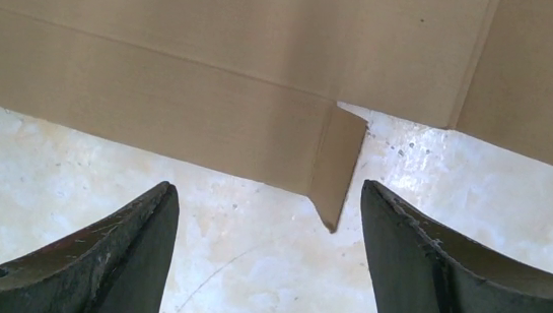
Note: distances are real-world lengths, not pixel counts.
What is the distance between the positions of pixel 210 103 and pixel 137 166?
63 mm

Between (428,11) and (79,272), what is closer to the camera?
(79,272)

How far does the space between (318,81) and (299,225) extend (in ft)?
0.290

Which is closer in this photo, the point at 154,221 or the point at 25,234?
the point at 154,221

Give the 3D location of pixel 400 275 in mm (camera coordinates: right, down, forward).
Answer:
(29, 28, 105)

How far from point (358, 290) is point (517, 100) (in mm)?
147

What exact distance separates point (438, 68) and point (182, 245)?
0.623 feet

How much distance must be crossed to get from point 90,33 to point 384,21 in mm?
171

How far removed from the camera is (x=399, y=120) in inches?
9.82

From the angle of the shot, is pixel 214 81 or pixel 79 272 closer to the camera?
pixel 79 272

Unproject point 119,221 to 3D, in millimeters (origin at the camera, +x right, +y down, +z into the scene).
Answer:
(-37, 15, 105)

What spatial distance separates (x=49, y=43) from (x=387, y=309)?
0.808 ft

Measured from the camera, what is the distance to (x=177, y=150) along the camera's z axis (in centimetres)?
27.0

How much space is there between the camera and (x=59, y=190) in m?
0.287

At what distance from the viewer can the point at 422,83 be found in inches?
9.55

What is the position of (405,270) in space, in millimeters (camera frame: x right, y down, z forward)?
(29, 26, 101)

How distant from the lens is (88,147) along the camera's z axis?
277mm

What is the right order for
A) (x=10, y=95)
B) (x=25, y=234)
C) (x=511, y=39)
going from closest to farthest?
(x=511, y=39)
(x=10, y=95)
(x=25, y=234)

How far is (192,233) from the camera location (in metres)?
0.283

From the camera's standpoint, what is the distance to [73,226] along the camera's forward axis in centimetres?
29.3

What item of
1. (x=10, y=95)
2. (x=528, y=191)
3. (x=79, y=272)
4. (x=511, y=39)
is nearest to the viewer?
(x=79, y=272)

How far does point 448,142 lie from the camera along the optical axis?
0.249 m

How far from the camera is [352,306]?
0.283 metres
